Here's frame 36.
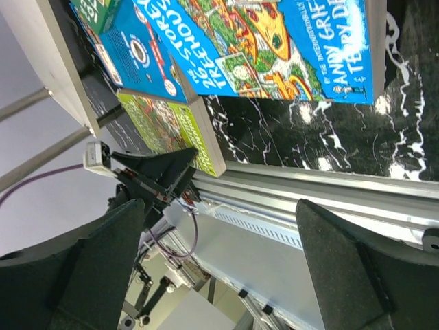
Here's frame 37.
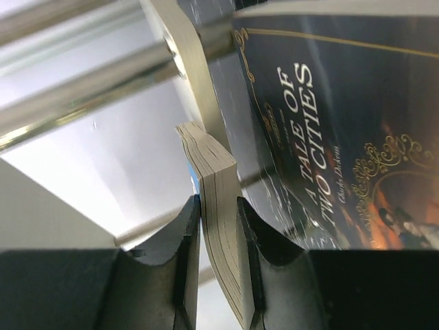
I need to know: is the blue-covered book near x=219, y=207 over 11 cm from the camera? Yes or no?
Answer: yes
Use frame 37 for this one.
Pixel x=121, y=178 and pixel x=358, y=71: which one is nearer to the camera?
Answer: pixel x=358, y=71
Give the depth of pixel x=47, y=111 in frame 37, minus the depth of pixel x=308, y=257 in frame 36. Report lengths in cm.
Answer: 3.7 cm
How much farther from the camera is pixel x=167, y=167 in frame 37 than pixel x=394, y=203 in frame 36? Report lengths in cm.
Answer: 46.2 cm
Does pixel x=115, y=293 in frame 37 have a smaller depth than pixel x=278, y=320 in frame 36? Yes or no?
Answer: yes
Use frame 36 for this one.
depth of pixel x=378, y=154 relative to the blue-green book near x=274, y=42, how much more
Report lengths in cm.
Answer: 3.7 cm
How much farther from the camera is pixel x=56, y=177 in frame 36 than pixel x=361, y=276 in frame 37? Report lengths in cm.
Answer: 73.0 cm
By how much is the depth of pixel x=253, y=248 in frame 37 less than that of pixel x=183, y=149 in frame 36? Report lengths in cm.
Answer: 32.3 cm
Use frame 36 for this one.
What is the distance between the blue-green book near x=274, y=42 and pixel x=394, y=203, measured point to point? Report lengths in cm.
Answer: 19.1 cm
